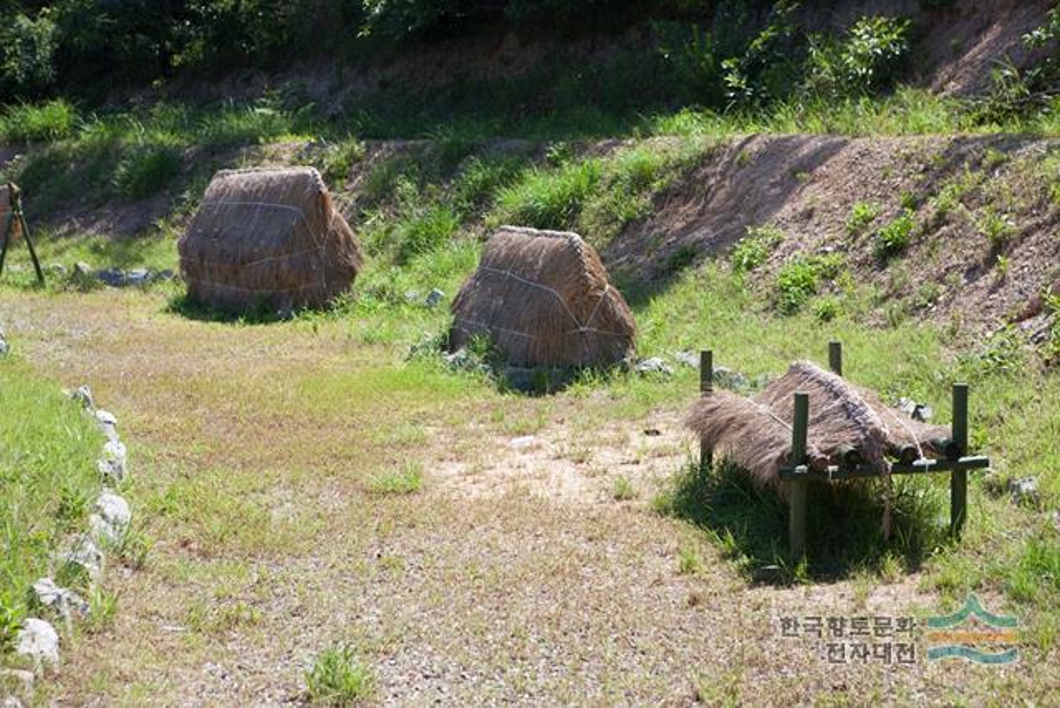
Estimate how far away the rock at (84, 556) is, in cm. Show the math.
Opposite edges: (58, 553), (101, 576)
Real size ≈ 21.2 cm
Apparent size = √((101 - 58)² + (576 - 553)²) = 49 px
Focal length ≈ 1370 px
Distance from the camera = focal length · real size / apparent size = 1370 · 21.2 / 49 = 592.7 cm
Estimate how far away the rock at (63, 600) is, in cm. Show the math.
Opposite edges: (33, 584), (84, 613)
Real size ≈ 23.6 cm
Apparent size = √((84 - 33)² + (613 - 584)²) = 59 px
Distance from the camera = focal length · real size / apparent size = 1370 · 23.6 / 59 = 548.0 cm
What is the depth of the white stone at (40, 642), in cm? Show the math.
Opposite edges: (38, 618), (38, 667)
Real size ≈ 18.5 cm
Apparent size = 667 - 618 = 49 px
Distance from the camera = focal length · real size / apparent size = 1370 · 18.5 / 49 = 517.2 cm
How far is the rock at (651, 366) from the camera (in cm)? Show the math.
Opposite edges: (633, 366), (673, 369)
Real size ≈ 30.8 cm
Apparent size = √((673 - 633)² + (369 - 366)²) = 40 px
Distance from the camera = focal length · real size / apparent size = 1370 · 30.8 / 40 = 1054.9 cm
